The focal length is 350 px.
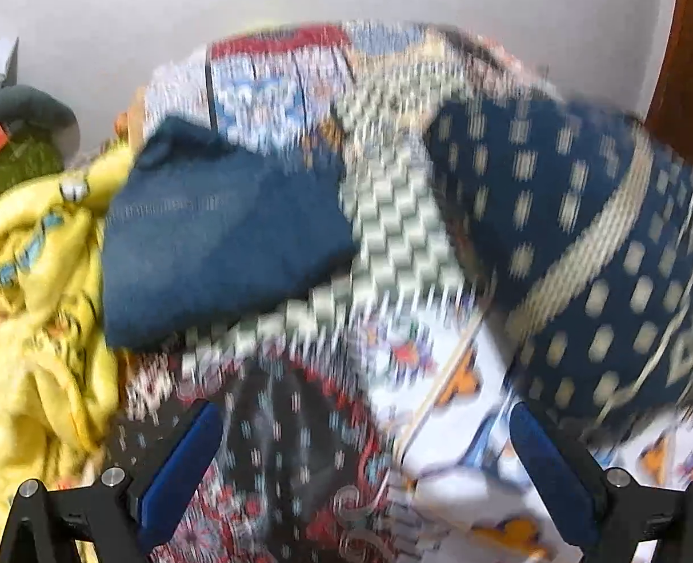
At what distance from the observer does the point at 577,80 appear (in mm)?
1322

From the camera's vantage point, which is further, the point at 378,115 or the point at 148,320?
the point at 378,115

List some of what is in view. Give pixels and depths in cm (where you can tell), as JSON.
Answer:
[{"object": "crumpled yellow blanket", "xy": [39, 324]}, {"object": "patchwork bedspread", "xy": [421, 370], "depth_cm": 18.4}, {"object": "navy patterned garment", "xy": [611, 256], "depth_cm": 11.9}]

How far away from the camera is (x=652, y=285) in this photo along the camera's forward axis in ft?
0.34

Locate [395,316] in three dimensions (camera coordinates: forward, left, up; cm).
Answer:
(20.8, -2.9, -2.1)

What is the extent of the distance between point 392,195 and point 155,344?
0.779 ft

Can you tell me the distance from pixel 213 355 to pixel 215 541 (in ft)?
0.43

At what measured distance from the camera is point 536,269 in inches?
5.53

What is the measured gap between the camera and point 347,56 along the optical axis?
1.593ft

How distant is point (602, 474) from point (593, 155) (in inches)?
6.17

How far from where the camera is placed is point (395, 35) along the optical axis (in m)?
0.50

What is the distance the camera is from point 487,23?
1.10m

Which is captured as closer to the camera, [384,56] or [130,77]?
[384,56]

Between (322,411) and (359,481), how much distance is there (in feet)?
0.16

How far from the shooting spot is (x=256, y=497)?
0.543 feet

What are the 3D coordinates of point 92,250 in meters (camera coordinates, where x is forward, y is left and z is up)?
(0.299, 0.269, 0.037)

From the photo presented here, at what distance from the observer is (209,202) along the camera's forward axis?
33.4 centimetres

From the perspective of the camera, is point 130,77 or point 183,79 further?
point 130,77
